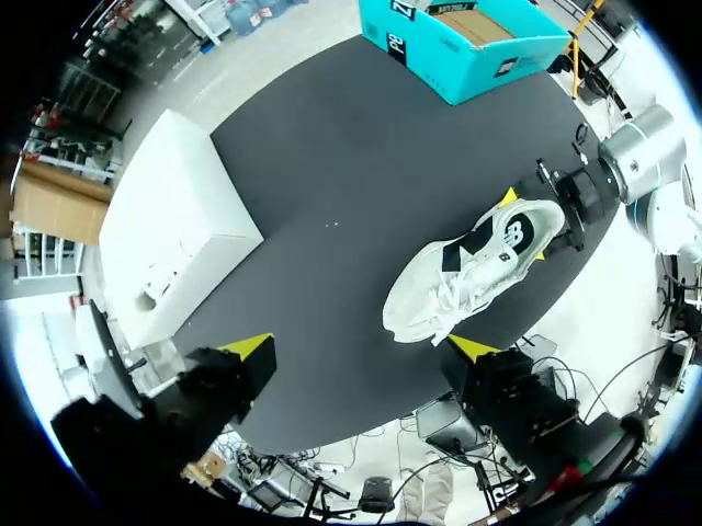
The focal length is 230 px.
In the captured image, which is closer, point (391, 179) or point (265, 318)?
point (391, 179)

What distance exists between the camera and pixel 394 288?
12.53 inches

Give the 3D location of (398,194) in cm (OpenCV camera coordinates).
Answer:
(6.6, -9.8, 34.3)

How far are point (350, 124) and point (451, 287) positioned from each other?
30.6 centimetres

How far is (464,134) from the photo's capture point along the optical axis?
325mm

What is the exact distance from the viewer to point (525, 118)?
0.30 m

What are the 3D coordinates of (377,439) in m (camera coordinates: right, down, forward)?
(0.138, 1.158, 1.130)

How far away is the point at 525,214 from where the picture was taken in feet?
0.89

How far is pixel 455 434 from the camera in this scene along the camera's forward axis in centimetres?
74.9

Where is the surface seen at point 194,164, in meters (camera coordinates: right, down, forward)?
(-0.248, -0.143, 0.270)

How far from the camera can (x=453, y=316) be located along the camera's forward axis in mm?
247

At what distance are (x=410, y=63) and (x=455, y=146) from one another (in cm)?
18.9

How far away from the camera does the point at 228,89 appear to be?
4.049 ft

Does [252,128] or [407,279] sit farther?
[252,128]

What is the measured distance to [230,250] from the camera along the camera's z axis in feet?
1.01

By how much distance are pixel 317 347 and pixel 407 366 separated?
0.15 m

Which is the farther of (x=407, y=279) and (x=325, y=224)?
(x=325, y=224)

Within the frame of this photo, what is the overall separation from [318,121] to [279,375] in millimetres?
472

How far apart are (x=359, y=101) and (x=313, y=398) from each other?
552 millimetres

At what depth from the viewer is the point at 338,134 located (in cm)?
35.3

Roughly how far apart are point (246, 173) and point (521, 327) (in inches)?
22.55
